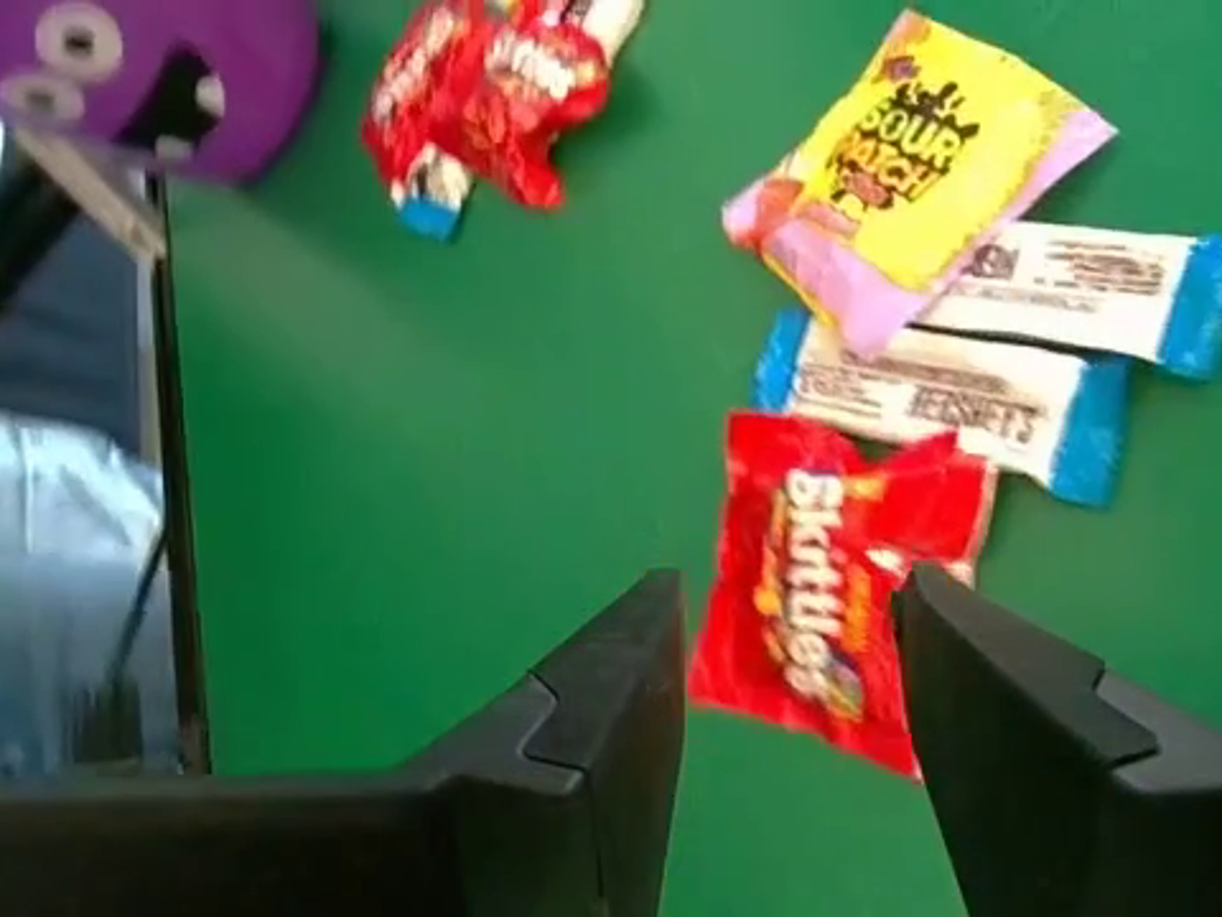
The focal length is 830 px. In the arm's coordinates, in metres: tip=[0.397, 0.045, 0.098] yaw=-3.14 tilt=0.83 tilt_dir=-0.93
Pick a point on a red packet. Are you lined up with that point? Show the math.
Red packet: pixel (815, 594)
Spot straight below the gripper: (1004, 639)
Error right in the picture ≈ -0.042 m
Error up in the picture ≈ 0.011 m
Picture right, in the arm's axes = (cos(yaw), sin(yaw)) = (cos(-3.14), sin(-3.14)) = (-1.000, -0.002)
Picture up, in the arm's axes = (-sin(yaw), cos(yaw)) = (0.002, -1.000)
Move = error right * picture right + error up * picture up = -0.042 * (-1.000, -0.002) + 0.011 * (0.002, -1.000) = (0.042, -0.011) m
Target = tip + move = (0.397, 0.045) + (0.042, -0.011) = (0.439, 0.034) m
Length of the move = sqrt(0.042^2 + (-0.011)^2) = 0.043 m
Lined up (within 0.02 m)? 0.043 >= 0.02, so no
